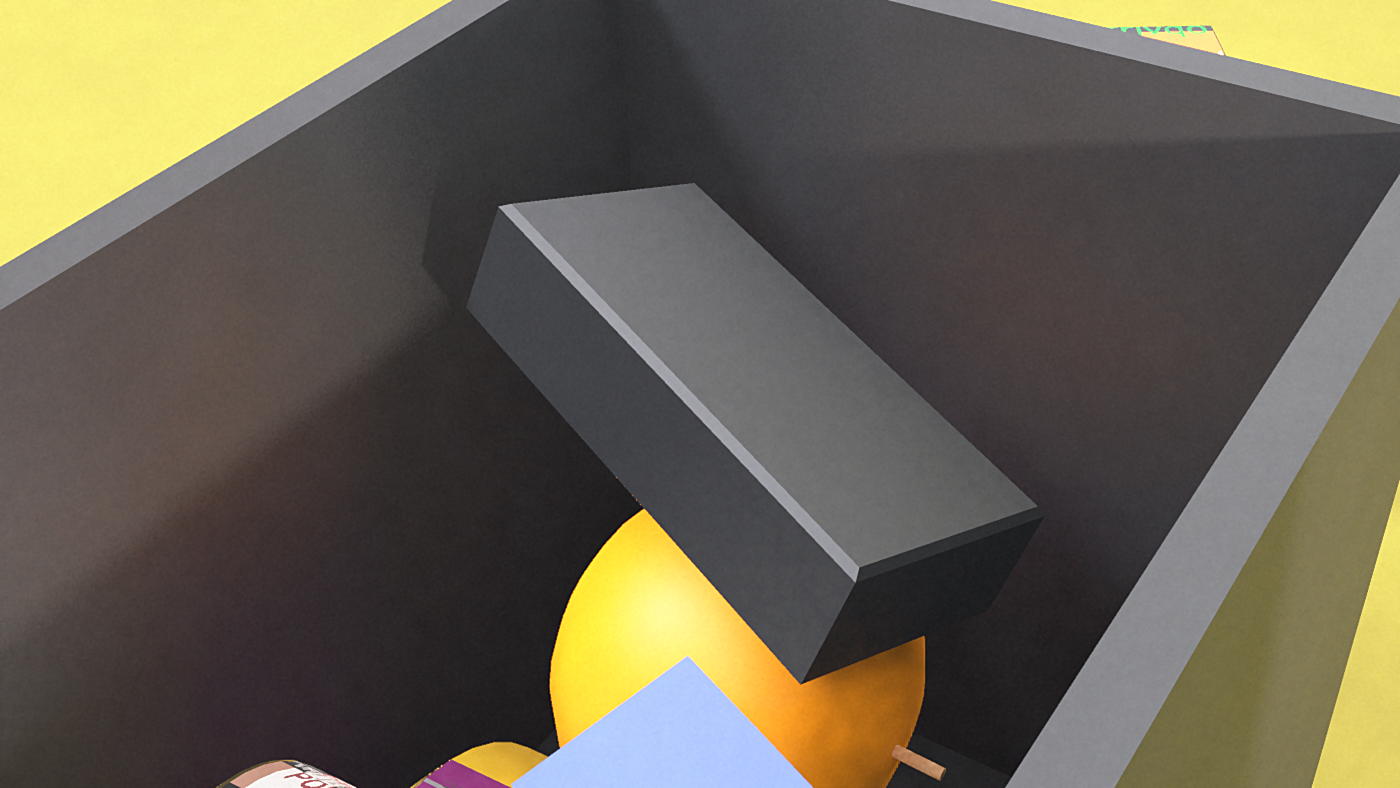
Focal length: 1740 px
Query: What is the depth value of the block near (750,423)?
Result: 29.8cm.
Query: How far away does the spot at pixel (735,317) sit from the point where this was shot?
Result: 32.4cm.
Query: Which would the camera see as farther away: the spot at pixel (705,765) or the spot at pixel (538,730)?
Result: The spot at pixel (538,730).
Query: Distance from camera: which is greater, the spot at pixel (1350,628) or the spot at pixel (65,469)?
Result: The spot at pixel (1350,628).
